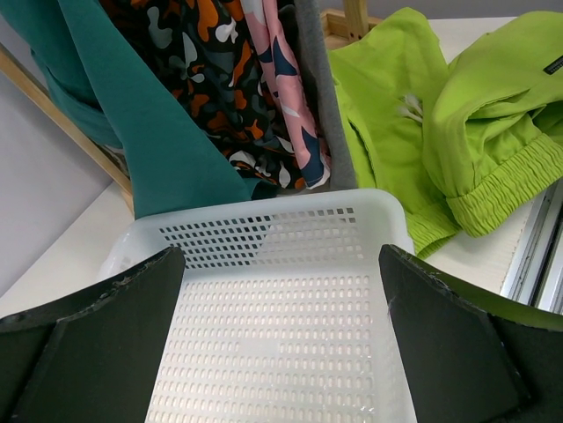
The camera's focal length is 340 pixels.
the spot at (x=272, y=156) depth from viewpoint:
0.497 m
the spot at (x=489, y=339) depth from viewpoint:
0.071 m
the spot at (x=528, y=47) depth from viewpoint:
0.402 m
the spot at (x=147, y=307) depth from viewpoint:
0.111 m
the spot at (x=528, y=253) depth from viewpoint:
0.359 m
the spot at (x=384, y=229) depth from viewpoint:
0.335 m
